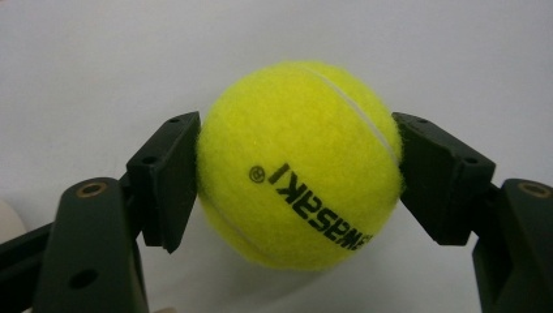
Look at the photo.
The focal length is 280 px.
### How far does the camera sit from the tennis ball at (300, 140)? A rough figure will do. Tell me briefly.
The tennis ball at (300, 140) lies at roughly 3 inches from the camera.

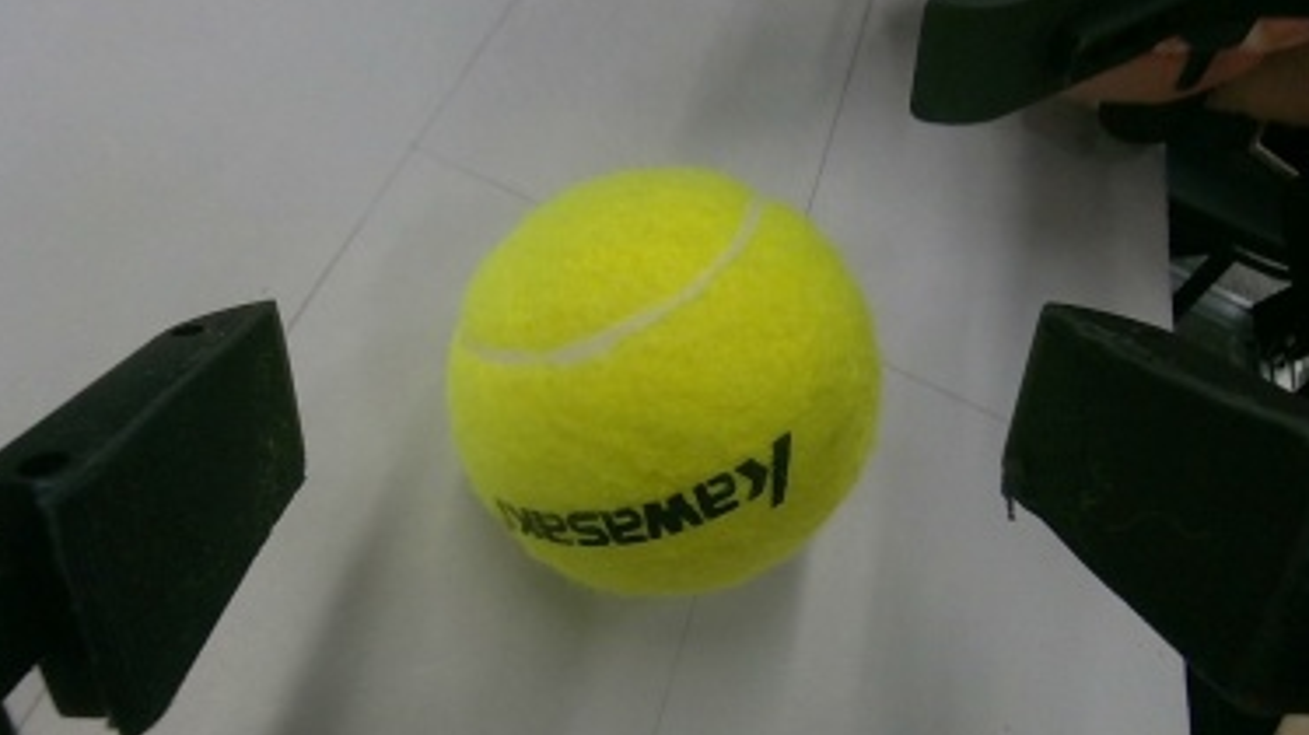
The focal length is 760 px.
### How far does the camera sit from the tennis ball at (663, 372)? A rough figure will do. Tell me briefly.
The tennis ball at (663, 372) lies at roughly 4 inches from the camera.

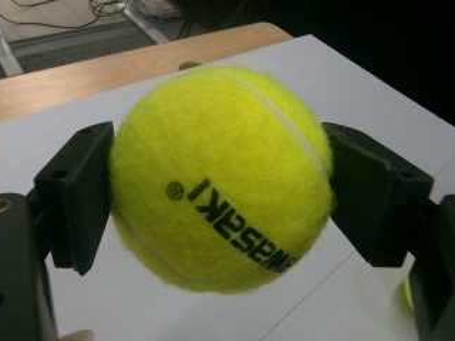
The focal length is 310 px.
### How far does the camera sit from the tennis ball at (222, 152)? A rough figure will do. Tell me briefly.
The tennis ball at (222, 152) lies at roughly 3 inches from the camera.

